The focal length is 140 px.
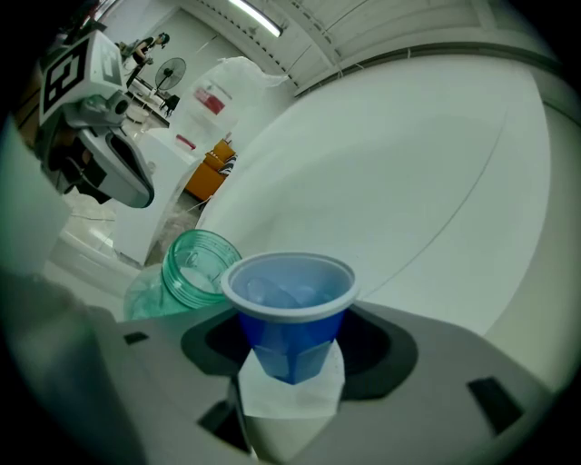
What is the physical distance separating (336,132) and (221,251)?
16.44 inches

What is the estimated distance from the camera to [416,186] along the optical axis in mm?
130

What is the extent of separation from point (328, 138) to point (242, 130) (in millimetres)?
3375

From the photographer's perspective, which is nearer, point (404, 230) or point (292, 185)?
point (404, 230)

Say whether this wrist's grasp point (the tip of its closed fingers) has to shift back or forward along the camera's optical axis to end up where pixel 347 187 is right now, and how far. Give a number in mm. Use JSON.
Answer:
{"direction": "forward", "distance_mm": 97}

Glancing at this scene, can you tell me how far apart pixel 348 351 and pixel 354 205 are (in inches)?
6.47

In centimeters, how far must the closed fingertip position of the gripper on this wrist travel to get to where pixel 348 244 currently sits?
9.4

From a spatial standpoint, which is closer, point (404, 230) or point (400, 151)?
point (404, 230)

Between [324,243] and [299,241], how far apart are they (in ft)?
0.15

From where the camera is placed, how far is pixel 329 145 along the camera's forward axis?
31.6cm

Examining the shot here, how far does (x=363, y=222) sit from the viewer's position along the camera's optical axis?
0.514 ft

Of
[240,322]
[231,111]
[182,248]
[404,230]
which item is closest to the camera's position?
[240,322]

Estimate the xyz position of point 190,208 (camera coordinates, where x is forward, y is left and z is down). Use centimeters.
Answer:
(156.3, 138.0, -28.9)

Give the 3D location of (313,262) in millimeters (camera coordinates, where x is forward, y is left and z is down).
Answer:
(95, -14, 23)

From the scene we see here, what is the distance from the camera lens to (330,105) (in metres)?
0.54

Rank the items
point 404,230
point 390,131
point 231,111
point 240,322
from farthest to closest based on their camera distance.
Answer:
1. point 231,111
2. point 390,131
3. point 404,230
4. point 240,322

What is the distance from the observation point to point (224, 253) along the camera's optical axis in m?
0.12

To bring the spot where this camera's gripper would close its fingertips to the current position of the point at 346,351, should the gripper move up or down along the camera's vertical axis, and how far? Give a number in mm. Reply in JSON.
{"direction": "down", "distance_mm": 29}

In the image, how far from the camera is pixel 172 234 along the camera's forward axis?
1237mm

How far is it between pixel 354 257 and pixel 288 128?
98.3 cm

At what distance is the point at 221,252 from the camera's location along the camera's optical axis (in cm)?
11.5

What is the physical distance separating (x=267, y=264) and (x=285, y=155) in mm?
498

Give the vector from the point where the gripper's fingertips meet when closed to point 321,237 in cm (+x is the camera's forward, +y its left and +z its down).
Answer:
(8.0, -4.6, -4.3)

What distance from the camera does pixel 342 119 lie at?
0.36 meters

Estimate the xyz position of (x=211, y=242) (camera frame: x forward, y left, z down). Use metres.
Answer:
(0.112, 0.074, 0.011)

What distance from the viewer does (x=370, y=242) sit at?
0.455 feet
